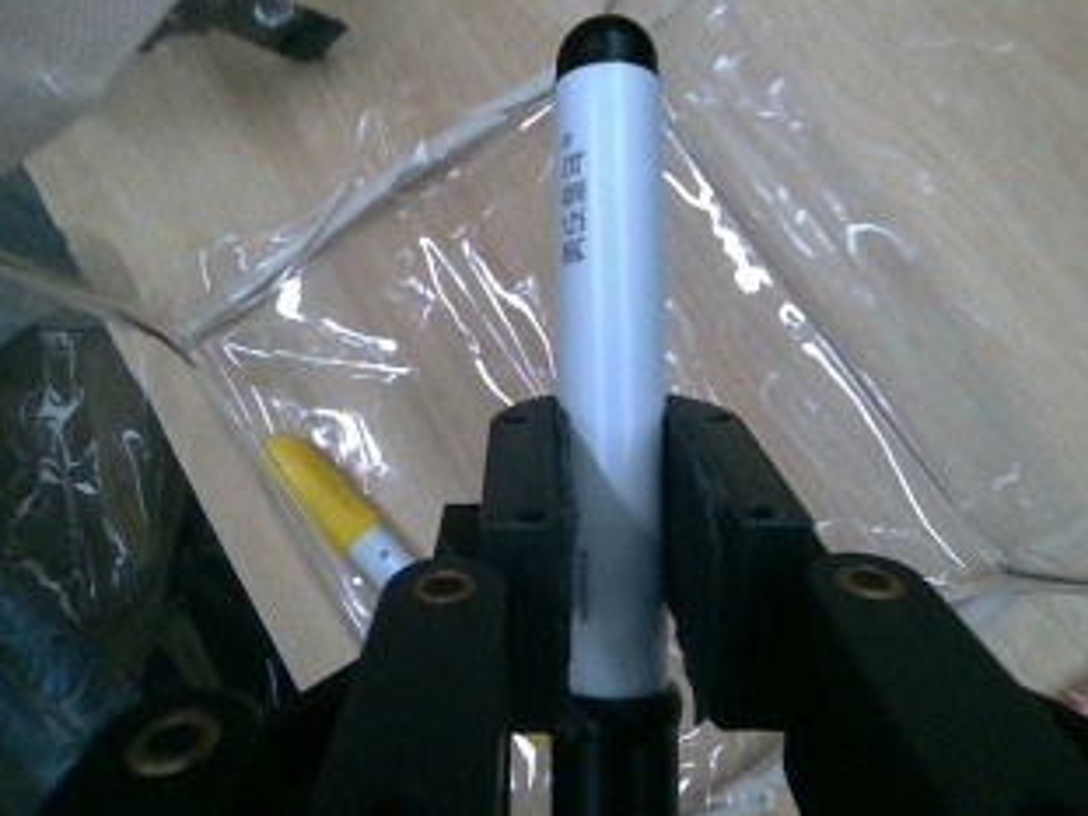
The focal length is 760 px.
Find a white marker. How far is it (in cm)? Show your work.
Location: (610, 169)
Endpoints: (557, 357), (662, 356)
Span in pixels = √((662 − 557)² + (357 − 356)²) = 105 px
Physical span ≈ 1.5 cm
Distance from the camera = focal length × physical span ÷ span in pixels = 760 × 1.5 ÷ 105 = 10.9 cm
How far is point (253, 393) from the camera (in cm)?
27.2
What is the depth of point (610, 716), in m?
0.093
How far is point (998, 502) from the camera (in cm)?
26.0
